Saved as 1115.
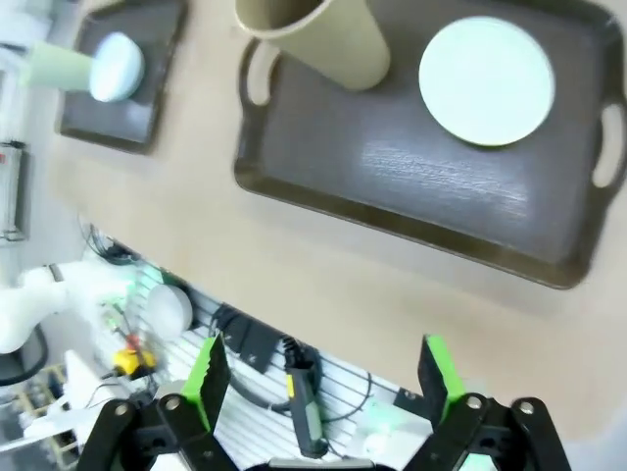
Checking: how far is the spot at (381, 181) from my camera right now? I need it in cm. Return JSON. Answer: {"value_cm": 35.1}
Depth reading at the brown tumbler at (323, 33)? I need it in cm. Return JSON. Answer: {"value_cm": 21.0}
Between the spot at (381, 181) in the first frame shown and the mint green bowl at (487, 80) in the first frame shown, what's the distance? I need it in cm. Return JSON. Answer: {"value_cm": 14.5}
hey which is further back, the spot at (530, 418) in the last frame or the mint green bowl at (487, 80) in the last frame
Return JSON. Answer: {"value": "mint green bowl at (487, 80) in the last frame"}
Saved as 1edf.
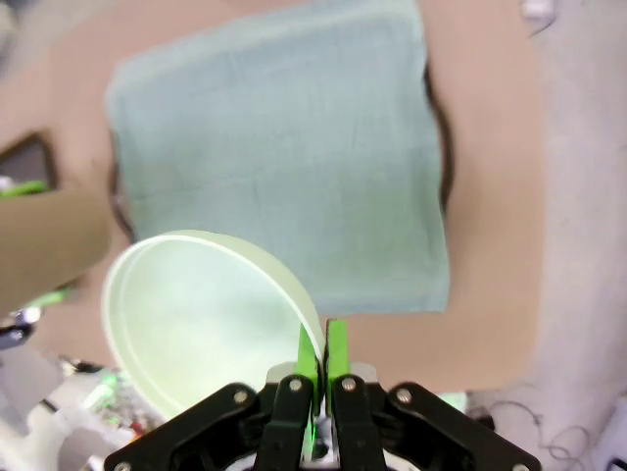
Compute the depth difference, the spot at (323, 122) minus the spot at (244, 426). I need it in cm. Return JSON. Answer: {"value_cm": 26.8}
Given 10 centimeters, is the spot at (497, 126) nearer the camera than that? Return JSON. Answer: {"value": false}
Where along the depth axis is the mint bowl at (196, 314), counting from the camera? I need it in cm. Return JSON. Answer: {"value_cm": 17.1}
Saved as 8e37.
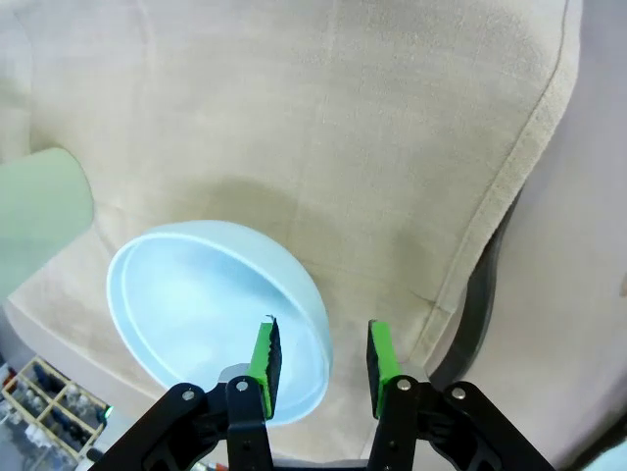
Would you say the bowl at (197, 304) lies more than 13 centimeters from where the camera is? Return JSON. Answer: {"value": true}
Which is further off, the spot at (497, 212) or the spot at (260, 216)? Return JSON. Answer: {"value": "spot at (260, 216)"}
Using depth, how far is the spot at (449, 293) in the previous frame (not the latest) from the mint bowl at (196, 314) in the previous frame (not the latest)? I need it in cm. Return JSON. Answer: {"value_cm": 28.7}
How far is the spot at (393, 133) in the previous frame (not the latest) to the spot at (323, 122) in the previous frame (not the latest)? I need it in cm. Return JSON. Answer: {"value_cm": 7.4}
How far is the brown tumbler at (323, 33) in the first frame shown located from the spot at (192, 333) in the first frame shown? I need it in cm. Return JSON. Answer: {"value_cm": 65.4}
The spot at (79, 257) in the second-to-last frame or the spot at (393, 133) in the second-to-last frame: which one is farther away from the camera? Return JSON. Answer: {"value": "spot at (393, 133) in the second-to-last frame"}
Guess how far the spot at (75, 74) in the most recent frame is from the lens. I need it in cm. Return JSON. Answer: {"value_cm": 16.4}
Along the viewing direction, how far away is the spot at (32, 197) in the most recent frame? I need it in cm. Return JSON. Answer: {"value_cm": 15.6}
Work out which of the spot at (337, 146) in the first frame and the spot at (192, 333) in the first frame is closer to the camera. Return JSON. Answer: {"value": "spot at (337, 146) in the first frame"}
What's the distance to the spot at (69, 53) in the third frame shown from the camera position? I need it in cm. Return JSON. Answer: {"value_cm": 15.8}
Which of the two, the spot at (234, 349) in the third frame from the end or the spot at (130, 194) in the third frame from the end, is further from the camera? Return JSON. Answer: {"value": "spot at (234, 349) in the third frame from the end"}
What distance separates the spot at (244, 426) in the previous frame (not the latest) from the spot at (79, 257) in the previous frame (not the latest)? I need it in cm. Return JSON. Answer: {"value_cm": 19.0}
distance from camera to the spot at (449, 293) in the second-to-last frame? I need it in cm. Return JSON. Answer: {"value_cm": 36.8}
